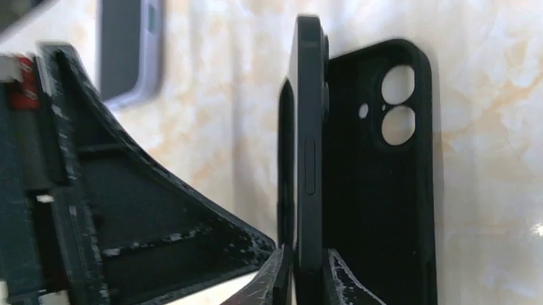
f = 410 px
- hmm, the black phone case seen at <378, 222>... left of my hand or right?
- right
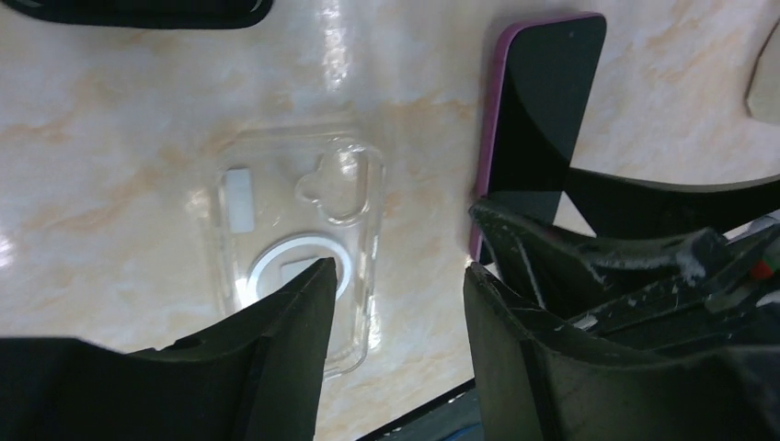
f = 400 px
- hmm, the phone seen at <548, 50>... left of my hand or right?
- right
